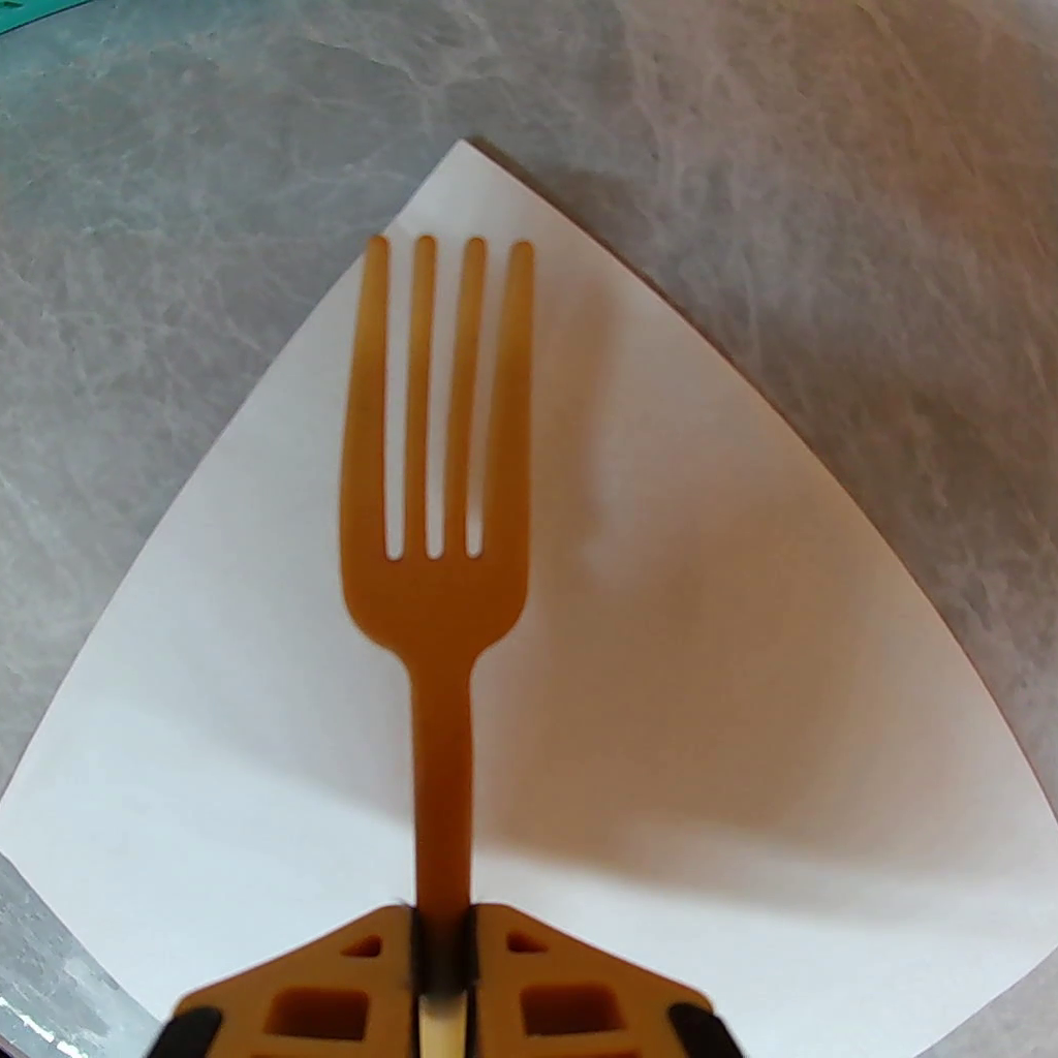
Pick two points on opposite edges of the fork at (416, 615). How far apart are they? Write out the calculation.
Actual size ≈ 2.1 cm
Edges: (351, 614), (517, 617)
Size in pixels = √((517 - 351)² + (617 - 614)²) = 166 px
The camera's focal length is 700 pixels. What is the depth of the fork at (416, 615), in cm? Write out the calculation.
Depth = focal length · actual size / size in pixels = 700 · 2.1 / 166 = 8.9 cm
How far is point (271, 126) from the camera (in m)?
0.10
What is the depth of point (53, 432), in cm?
12.3
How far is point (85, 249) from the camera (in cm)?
11.5
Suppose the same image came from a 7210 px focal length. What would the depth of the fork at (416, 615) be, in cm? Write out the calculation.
Depth = focal length · actual size / size in pixels = 7210 · 2.1 / 166 = 91.2 cm
